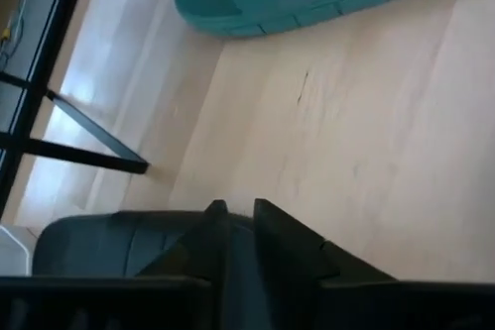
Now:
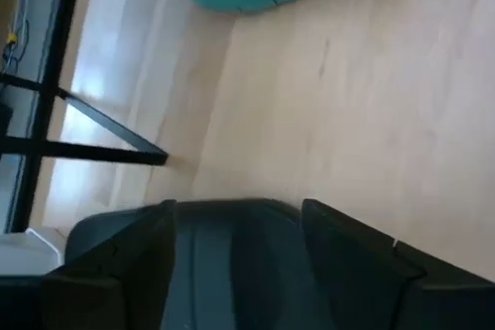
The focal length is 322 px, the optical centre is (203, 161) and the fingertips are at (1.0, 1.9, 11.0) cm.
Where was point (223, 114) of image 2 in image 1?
[205, 130]
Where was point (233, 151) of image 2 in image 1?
[211, 165]
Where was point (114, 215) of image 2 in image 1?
[89, 218]
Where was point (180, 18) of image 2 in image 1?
[173, 36]
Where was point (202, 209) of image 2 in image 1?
[176, 218]
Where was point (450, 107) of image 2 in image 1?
[411, 144]
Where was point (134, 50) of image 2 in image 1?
[126, 60]
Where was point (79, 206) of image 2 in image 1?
[55, 207]
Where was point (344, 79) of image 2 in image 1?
[320, 109]
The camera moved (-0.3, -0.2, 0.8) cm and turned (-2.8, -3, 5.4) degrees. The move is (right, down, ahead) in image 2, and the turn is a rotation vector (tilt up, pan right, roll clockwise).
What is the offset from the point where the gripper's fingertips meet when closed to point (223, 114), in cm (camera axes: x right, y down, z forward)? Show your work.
Same point in image 1: (205, 130)
Lens distortion: small
Without the rotation = (205, 130) rotated by (2.8, 3, -5.4) degrees = (218, 113)
Disparity in x = 218 − 223 = -5 px, too small to triangulate
Depth by eye ≈ 23.6 cm
Right of the camera = (x − centre x) × depth ÷ focal length = (223 − 203) × 23.6 ÷ 322 = 1.5 cm
Down from the camera = (y − centre y) × depth ÷ focal length = (114 − 161) × 23.6 ÷ 322 = -3.4 cm
From the fingertips = (right, down, depth) − fingertips = (1.5, -3.4, 23.6) − (1.0, 1.9, 11.0) = (0.5, -5.3, 12.6) cm
Is that point where the fingertips would close? no
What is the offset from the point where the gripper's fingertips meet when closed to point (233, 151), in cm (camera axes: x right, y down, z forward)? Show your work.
Same point in image 1: (211, 165)
Lens distortion: small
Without the rotation = (211, 165) rotated by (2.8, 3, -5.4) degrees = (227, 148)
Disparity in x = 227 − 233 = -6 px, too small to triangulate
Depth by eye ≈ 22.7 cm
Right of the camera = (x − centre x) × depth ÷ focal length = (233 − 203) × 22.7 ÷ 322 = 2.1 cm
Down from the camera = (y − centre y) × depth ÷ focal length = (151 − 161) × 22.7 ÷ 322 = -0.7 cm
From the fingertips = (right, down, depth) − fingertips = (2.1, -0.7, 22.7) − (1.0, 1.9, 11.0) = (1.1, -2.6, 11.7) cm
Is that point where the fingertips would close? no
